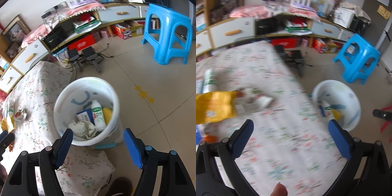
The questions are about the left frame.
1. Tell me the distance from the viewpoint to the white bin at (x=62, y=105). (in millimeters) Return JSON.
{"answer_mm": 277}
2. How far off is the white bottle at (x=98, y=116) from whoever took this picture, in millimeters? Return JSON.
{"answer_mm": 307}
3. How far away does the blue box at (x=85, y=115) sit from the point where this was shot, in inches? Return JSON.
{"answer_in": 13.1}
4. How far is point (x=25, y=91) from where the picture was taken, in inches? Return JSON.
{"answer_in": 13.4}
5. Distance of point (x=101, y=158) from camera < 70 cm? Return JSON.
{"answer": true}
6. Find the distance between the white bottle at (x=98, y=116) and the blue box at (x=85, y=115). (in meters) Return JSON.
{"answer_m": 0.053}
